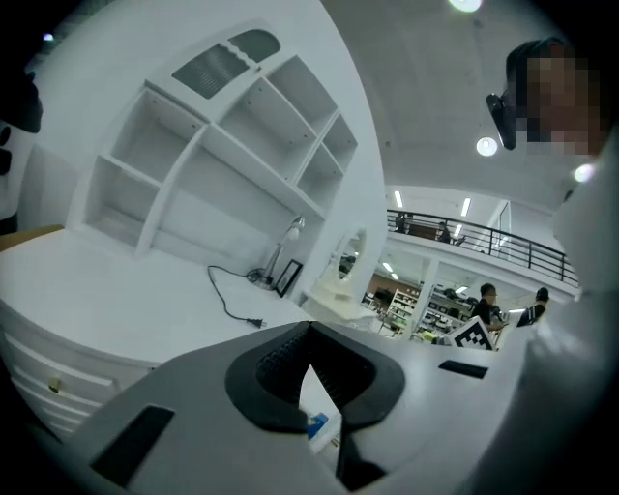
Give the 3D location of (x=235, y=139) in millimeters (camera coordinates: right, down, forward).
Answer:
(-254, -383, 410)

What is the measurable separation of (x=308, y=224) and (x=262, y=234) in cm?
27.9

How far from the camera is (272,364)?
2.53 inches

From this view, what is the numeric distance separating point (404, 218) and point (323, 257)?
13.057 ft

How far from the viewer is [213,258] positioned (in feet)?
2.201

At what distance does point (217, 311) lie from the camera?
0.350m

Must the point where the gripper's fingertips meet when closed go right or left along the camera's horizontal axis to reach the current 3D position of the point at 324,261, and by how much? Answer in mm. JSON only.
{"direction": "right", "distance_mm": 138}

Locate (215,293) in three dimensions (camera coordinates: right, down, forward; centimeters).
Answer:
(-31.8, 15.3, 44.0)

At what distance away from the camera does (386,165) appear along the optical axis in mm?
4207

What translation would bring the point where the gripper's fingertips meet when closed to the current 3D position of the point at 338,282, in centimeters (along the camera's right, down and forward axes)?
(31.5, 30.3, 138.3)

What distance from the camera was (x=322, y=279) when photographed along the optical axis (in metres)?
1.315

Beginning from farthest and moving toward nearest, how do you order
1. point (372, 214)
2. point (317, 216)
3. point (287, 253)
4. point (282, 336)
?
point (372, 214), point (287, 253), point (317, 216), point (282, 336)

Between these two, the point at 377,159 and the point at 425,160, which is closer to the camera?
the point at 377,159

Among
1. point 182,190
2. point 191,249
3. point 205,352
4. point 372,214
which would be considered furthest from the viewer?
point 372,214

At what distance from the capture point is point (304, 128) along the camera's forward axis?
598 mm

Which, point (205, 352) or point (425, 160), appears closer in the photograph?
point (205, 352)

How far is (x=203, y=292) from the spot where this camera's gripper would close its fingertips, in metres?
0.460

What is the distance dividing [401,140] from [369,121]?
3.522 m

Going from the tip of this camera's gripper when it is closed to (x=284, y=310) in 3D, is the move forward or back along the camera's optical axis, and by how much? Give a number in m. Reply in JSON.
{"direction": "forward", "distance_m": 0.480}

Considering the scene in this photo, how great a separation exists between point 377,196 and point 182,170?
1.943 m

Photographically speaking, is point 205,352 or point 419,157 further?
point 419,157

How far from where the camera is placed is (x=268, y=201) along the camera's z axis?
0.815 m

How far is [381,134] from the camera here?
358.1 cm

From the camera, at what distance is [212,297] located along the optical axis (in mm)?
407

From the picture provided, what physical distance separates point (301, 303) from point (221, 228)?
871 millimetres

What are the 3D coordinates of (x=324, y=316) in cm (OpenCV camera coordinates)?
(12.1, 50.3, 102.2)

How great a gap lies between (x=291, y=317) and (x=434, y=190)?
5781 mm
